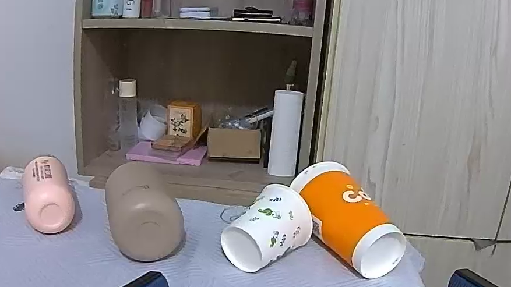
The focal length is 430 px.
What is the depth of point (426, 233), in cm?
83.1
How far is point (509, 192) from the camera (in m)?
0.808
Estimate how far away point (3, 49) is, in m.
1.076
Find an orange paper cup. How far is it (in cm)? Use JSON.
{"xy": [349, 223], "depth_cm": 44.2}
